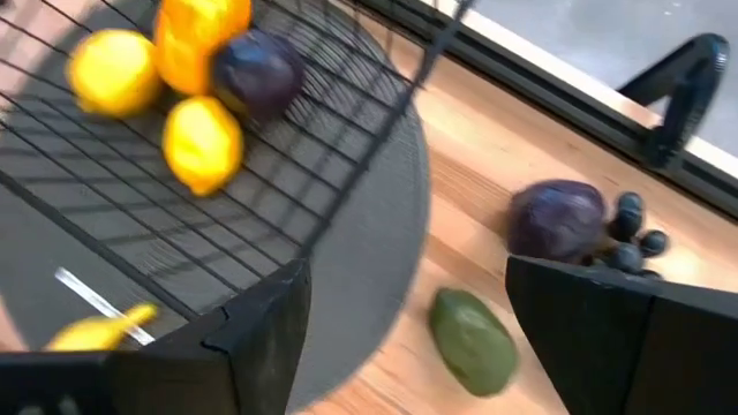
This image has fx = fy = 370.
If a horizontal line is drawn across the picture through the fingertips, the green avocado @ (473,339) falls below it.
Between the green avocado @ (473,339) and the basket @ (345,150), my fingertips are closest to the green avocado.
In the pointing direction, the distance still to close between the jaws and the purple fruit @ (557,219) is 11.4 centimeters.
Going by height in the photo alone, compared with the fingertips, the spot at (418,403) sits lower.
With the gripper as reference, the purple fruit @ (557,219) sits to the right.
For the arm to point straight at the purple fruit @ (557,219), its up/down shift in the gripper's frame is 3.0 centimeters down.
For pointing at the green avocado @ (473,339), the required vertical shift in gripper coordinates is down.
